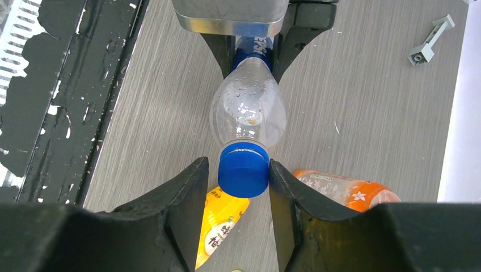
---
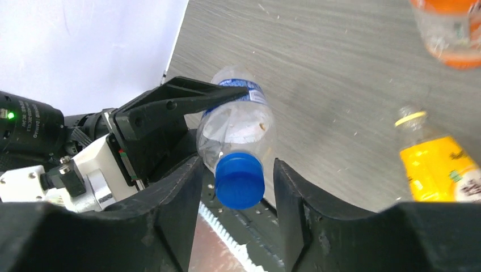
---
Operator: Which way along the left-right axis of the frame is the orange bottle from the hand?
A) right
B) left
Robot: A) right
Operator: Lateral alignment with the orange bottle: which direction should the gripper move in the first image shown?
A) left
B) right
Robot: B) right
